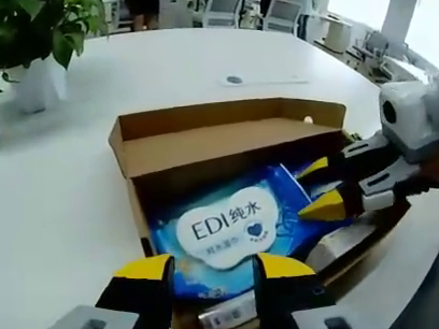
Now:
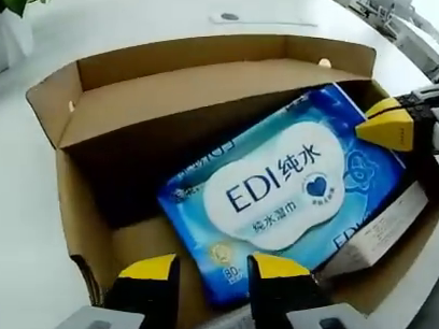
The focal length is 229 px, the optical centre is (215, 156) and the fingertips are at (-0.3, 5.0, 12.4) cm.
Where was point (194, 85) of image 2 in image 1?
[211, 141]
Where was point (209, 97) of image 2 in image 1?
[220, 150]
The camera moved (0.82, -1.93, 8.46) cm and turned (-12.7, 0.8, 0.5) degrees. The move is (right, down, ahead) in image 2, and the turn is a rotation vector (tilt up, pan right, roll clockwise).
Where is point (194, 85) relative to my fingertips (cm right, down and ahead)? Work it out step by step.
In image 1: (211, 141)
Lens distortion: too large to triangulate
Depth ≈ 19.2 cm
Right of the camera ≈ -1.9 cm
Down from the camera ≈ -6.2 cm
Offset = (right, down, depth) − fingertips = (-1.9, -6.2, 19.2) − (-0.3, 5.0, 12.4) = (-1.6, -11.2, 6.8) cm
Between the fingers? no
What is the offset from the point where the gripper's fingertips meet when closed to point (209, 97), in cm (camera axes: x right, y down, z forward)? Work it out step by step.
In image 1: (220, 150)
Lens distortion: small
Without the rotation = (220, 150) rotated by (12.7, -0.8, -0.5) degrees = (217, 98)
Parallax in x = 217 − 209 = 8 px, too small to triangulate
Depth ≈ 15.5 cm
Right of the camera = (x − centre x) × depth ÷ focal length = (209 − 215) × 15.5 ÷ 229 = -0.4 cm
Down from the camera = (y − centre y) × depth ÷ focal length = (97 − 156) × 15.5 ÷ 229 = -4.0 cm
Offset = (right, down, depth) − fingertips = (-0.4, -4.0, 15.5) − (-0.3, 5.0, 12.4) = (-0.1, -9.0, 3.1) cm
Between the fingers? no
